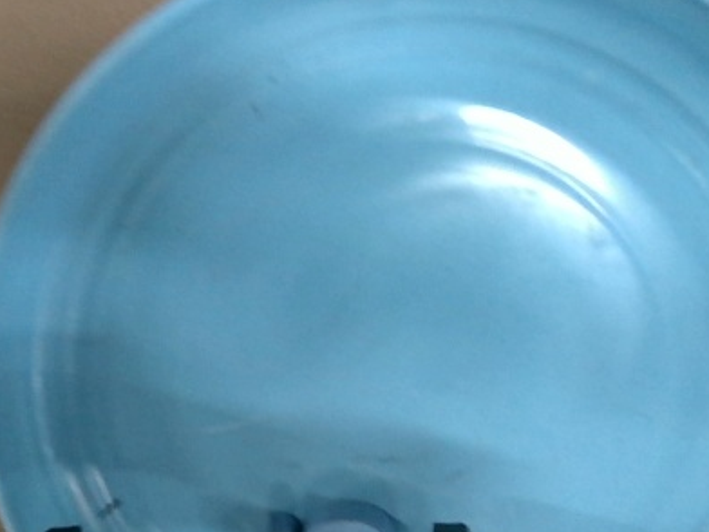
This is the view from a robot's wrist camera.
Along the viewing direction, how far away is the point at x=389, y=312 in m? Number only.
0.165
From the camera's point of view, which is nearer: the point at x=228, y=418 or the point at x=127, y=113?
point at x=127, y=113
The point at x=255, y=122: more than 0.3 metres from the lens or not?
nope
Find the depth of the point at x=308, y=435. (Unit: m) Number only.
0.171
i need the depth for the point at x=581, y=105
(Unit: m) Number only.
0.152
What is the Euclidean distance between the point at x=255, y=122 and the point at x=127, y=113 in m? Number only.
0.028
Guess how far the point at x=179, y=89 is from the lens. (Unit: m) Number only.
0.144
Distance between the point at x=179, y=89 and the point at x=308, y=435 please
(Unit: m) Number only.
0.086
